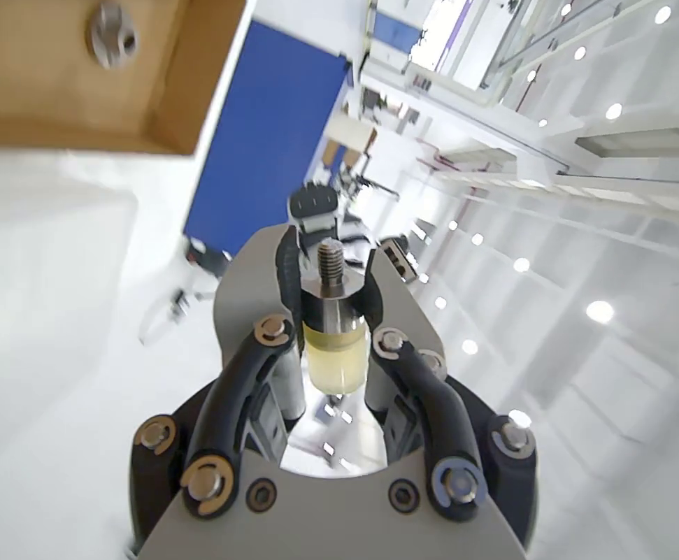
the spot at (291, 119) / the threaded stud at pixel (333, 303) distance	0.85 m.
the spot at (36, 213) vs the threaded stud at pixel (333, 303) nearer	The threaded stud at pixel (333, 303).
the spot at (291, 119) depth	0.84 m.
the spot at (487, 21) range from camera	5.65 m.
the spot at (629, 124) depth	4.47 m.
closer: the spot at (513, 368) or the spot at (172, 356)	The spot at (172, 356).
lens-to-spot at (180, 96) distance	0.40 m.
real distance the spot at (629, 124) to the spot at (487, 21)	3.08 m.
